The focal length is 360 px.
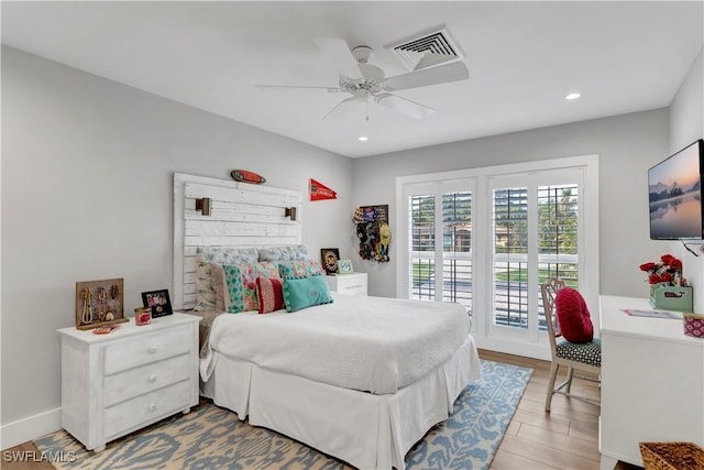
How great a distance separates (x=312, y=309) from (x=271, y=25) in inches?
82.7

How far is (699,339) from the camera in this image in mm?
1845

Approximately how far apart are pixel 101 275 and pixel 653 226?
14.1 feet

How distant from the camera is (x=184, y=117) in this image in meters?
3.27

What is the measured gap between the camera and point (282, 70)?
8.54 ft

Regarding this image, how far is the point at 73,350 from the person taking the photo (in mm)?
2373

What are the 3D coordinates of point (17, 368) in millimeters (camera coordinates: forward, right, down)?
(2342, -2203, 875)

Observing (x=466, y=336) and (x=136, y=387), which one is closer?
(x=136, y=387)

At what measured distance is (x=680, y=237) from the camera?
7.56ft

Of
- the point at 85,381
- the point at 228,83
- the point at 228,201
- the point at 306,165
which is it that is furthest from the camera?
the point at 306,165

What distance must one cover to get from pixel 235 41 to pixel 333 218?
3.09 meters

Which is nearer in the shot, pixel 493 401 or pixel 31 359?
pixel 31 359

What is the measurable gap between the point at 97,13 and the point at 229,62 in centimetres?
76

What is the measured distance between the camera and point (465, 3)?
73.3 inches

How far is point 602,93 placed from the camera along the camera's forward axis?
3.03 meters

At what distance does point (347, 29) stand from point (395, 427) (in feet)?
7.54

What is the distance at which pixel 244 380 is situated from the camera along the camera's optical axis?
2.66 meters

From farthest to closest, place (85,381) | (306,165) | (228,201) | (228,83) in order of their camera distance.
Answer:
1. (306,165)
2. (228,201)
3. (228,83)
4. (85,381)

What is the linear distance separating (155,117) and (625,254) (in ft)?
15.1

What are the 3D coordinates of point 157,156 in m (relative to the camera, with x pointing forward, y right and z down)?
(3.09, -1.68, -0.68)

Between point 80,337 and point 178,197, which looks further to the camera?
point 178,197

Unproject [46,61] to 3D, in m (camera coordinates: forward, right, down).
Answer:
(2.47, -2.11, -1.20)

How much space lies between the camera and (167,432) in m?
2.49
